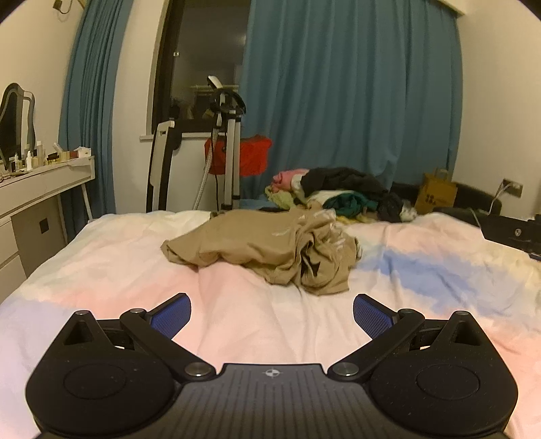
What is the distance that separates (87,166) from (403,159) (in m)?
2.27

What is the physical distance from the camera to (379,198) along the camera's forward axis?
132.4 cm

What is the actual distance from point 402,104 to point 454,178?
2.780ft

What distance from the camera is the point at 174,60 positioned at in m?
1.47

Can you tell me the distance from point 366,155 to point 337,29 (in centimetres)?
95.8

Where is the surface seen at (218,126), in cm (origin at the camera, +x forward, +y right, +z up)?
(108.1, -25.6, 50.7)

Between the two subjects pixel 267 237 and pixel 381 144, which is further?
pixel 381 144

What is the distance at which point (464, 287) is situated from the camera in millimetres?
424

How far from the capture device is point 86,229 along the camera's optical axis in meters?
0.50

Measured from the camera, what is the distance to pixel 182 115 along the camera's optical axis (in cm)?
163.6

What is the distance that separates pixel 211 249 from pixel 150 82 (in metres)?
1.70

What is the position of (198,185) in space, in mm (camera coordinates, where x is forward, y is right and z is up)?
(1705, -528, 344)

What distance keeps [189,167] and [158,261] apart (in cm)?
138.7

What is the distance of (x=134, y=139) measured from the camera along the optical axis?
153.8 cm

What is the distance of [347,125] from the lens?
1.54m

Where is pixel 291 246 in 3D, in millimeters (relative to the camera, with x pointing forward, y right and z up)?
(412, 31, -18)

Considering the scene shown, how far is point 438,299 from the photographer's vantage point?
0.39 m

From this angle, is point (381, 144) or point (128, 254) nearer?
point (128, 254)

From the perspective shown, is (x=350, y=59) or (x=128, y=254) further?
(x=350, y=59)

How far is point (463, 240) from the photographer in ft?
2.00

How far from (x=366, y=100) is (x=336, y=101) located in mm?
228
